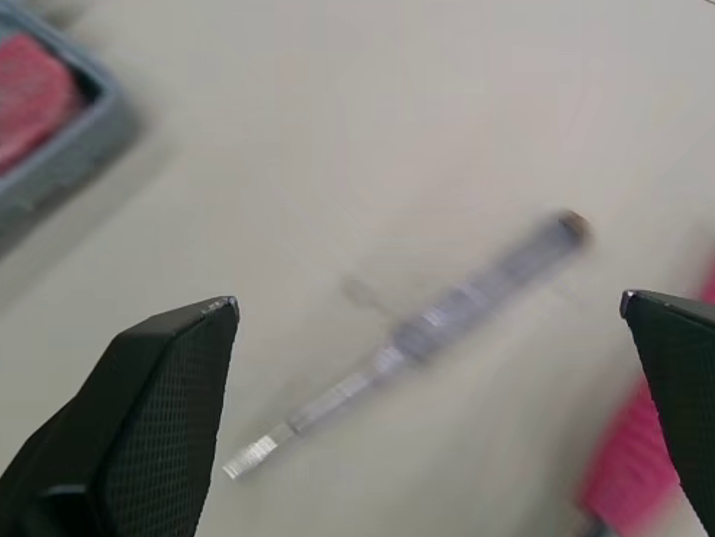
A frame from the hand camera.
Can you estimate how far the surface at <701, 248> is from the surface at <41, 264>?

0.220 m

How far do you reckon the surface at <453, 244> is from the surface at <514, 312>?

0.031 m

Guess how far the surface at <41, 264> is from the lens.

0.198 m

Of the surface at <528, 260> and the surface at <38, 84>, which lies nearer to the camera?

the surface at <528, 260>

